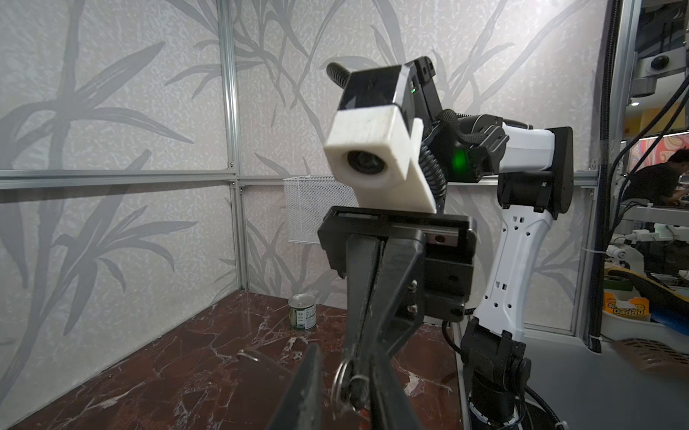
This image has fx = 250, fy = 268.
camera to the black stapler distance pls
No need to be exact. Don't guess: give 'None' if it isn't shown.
None
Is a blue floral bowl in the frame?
no
